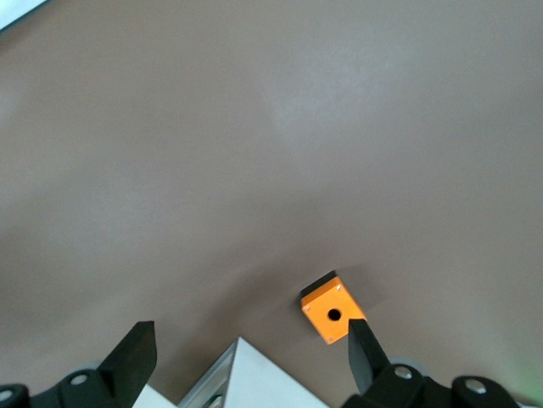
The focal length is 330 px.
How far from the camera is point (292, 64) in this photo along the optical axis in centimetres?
51.1

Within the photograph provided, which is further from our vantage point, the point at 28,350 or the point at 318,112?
the point at 28,350

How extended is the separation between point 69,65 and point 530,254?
82.2cm

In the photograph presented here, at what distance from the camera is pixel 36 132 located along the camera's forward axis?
1.796 ft

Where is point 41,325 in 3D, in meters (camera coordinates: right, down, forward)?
(-0.435, 0.226, 0.609)

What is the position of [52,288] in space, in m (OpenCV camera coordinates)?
(-0.405, 0.152, 0.595)

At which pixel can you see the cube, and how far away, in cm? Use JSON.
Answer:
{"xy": [333, 313], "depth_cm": 52.3}

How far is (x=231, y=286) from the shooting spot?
22.89 inches

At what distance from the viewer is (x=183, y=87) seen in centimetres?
52.5

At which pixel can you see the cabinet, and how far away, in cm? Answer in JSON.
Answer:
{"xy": [262, 379], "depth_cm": 52.8}

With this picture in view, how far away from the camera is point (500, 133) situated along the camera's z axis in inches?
20.26

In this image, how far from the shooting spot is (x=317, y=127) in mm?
526

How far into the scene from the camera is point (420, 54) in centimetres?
50.0

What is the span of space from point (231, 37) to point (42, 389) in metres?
0.74

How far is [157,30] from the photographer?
0.51 m

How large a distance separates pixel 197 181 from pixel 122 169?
129 mm

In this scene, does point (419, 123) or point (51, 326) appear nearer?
point (419, 123)

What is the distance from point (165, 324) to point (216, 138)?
351 millimetres

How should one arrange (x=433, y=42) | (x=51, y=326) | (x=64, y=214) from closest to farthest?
(x=433, y=42), (x=64, y=214), (x=51, y=326)
